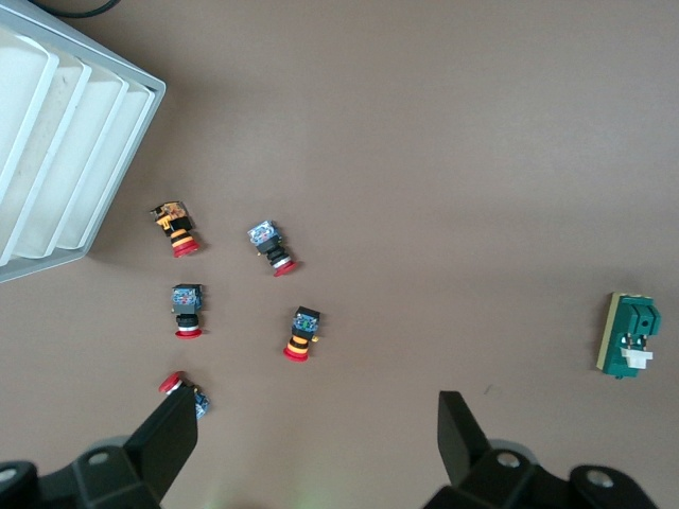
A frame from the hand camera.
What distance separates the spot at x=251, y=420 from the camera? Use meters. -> 0.66 m
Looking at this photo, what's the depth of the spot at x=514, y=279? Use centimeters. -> 60 cm
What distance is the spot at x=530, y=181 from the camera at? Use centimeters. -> 57 cm
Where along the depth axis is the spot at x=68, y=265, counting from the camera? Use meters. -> 0.62 m
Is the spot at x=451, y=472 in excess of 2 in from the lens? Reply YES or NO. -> YES
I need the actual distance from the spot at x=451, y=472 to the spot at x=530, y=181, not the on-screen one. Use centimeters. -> 53 cm
